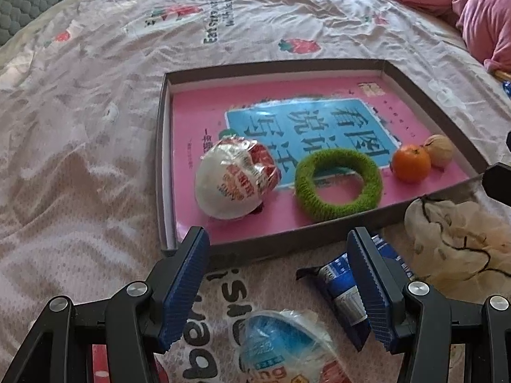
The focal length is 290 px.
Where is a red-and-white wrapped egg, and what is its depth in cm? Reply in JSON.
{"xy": [235, 179], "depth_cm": 18.4}
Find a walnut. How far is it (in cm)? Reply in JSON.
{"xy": [441, 151], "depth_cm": 25.5}
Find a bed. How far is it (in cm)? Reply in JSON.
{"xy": [54, 128], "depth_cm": 25.0}
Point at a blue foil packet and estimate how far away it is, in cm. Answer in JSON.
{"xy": [344, 292], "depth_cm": 15.9}
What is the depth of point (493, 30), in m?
0.524
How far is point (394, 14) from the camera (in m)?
0.643
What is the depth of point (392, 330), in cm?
6.4
